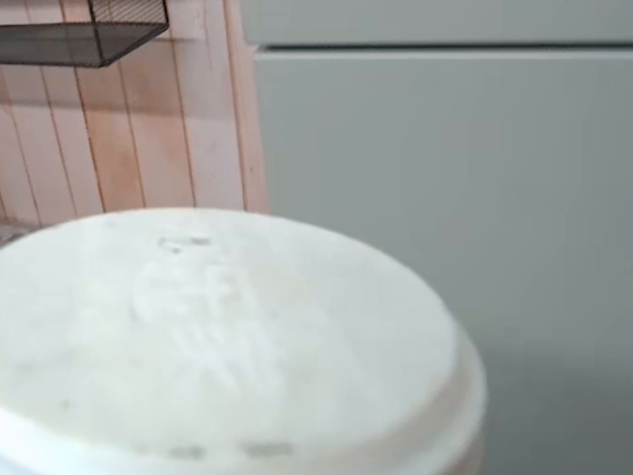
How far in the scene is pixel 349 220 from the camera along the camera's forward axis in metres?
0.266

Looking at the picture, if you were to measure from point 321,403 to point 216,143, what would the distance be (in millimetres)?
645

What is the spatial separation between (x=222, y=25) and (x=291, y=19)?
42.3 cm

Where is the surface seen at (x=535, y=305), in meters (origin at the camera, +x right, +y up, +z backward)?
(0.074, -0.021, -0.258)

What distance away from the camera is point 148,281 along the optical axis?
0.260 ft

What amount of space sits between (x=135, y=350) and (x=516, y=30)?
17.5 cm

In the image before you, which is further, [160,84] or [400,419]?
[160,84]

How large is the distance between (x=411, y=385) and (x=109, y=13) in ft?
2.164

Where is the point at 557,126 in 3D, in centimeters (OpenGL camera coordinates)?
(7.2, 3.4, -22.1)

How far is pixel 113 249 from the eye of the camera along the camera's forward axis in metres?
0.084

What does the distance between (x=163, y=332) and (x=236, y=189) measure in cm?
64.8

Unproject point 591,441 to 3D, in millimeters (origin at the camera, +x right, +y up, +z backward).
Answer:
(98, -70, -282)

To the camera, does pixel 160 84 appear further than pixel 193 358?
Yes

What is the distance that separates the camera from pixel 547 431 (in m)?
0.287

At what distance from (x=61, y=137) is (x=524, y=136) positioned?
0.664 meters

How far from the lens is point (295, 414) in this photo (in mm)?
63

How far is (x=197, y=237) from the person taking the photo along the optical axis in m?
0.090

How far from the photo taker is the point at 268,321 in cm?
7.6

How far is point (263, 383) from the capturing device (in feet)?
0.218

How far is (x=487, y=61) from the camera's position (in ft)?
0.707
